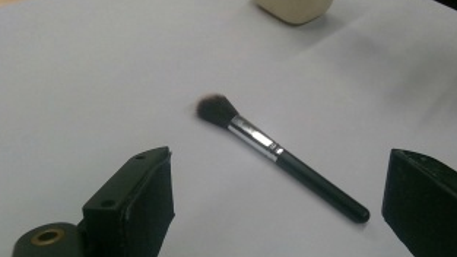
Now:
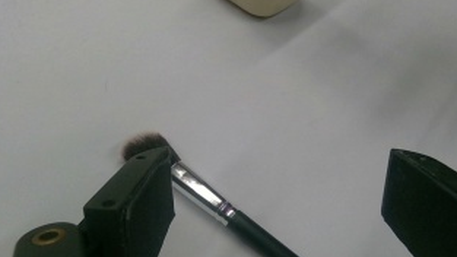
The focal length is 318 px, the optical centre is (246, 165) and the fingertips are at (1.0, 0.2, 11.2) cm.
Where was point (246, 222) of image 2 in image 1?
[291, 159]
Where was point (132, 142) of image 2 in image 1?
[205, 99]
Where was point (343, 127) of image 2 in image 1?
[361, 107]
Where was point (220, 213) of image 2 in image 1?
[271, 151]
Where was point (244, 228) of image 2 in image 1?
[289, 163]
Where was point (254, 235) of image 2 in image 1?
[298, 167]
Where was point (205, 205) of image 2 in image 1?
[259, 145]
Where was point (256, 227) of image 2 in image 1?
[299, 162]
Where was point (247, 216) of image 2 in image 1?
[292, 154]
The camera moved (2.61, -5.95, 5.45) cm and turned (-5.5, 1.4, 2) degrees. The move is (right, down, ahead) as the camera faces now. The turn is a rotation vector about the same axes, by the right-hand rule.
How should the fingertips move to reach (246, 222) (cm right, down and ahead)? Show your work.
Same point in image 1: (291, 159)
Lens distortion: small
Corrected for the turn = (291, 159) rotated by (5.5, -1.4, -2) degrees = (283, 127)
Parallax in y = 127 - 222 = -95 px
Pixels from centre = 127 - 165 = -38 px
Depth = (focal length · move down - pixels from centre · move ahead) / parallax = (318 · (-5.95) - (-38) · 5.45) / (-95) = (-1892.1 - (-207.1)) / (-95) = -1685 / (-95) = 17.7 cm
Right of the camera = (x - centre x) · depth / focal length = (246 - 246) · 17.7 / 318 = 0.0 cm
Down from the camera = (y - centre y) · depth / focal length = (222 - 165) · 17.7 / 318 = 3.2 cm
Offset = (right, down, depth) - fingertips = (0.0, 3.2, 17.7) - (1.0, 0.2, 11.2) = (-1.0, 3.0, 6.5) cm
Between the fingers? no
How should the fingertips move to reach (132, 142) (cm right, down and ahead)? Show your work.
Same point in image 1: (205, 99)
Lens distortion: small
Corrected for the turn = (205, 99) rotated by (5.5, -1.4, -2) degrees = (193, 68)
Parallax in y = 68 - 142 = -74 px
Pixels from centre = 68 - 165 = -97 px
Depth = (focal length · move down - pixels from centre · move ahead) / parallax = (318 · (-5.95) - (-97) · 5.45) / (-74) = (-1892.1 - (-528.65)) / (-74) = -1363.45 / (-74) = 18.4 cm
Right of the camera = (x - centre x) · depth / focal length = (132 - 246) · 18.4 / 318 = -6.6 cm
Down from the camera = (y - centre y) · depth / focal length = (142 - 165) · 18.4 / 318 = -1.3 cm
Offset = (right, down, depth) - fingertips = (-6.6, -1.3, 18.4) - (1.0, 0.2, 11.2) = (-7.6, -1.5, 7.2) cm
Between the fingers? no
